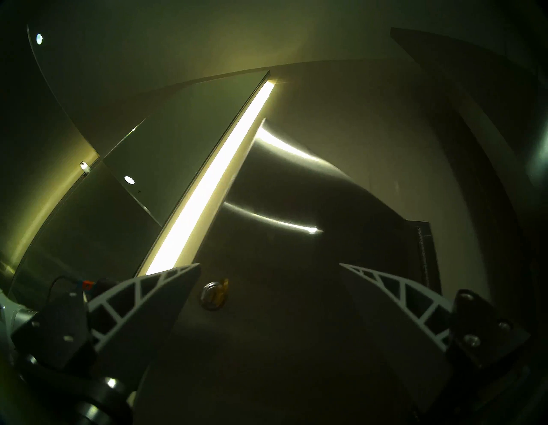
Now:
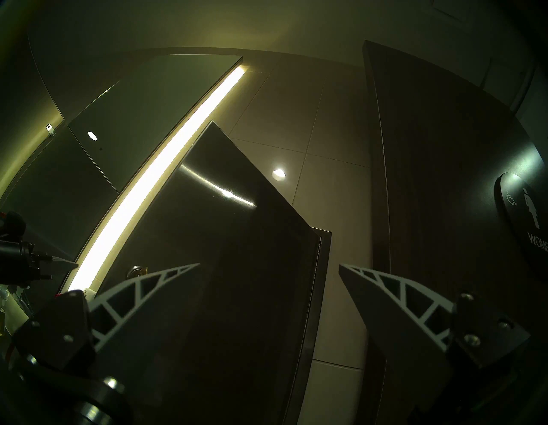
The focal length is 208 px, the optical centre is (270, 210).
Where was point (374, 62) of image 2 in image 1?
[413, 41]
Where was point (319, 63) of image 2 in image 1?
[345, 63]
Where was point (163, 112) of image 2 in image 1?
[202, 133]
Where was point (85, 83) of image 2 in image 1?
[113, 124]
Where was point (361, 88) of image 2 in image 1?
[397, 77]
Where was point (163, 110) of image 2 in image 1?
[202, 131]
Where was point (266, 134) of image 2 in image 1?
[316, 134]
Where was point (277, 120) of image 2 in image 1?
[323, 119]
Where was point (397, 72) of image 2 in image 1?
[438, 47]
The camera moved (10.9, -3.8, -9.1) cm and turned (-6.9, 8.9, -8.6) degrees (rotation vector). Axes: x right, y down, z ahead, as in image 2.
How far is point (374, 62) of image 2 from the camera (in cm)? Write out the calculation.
Same point in image 1: (413, 41)
Lens distortion: too large to triangulate
Depth ≈ 66.1 cm
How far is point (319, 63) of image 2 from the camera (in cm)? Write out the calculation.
Same point in image 1: (345, 63)
Lens distortion: too large to triangulate
Depth ≈ 114.3 cm
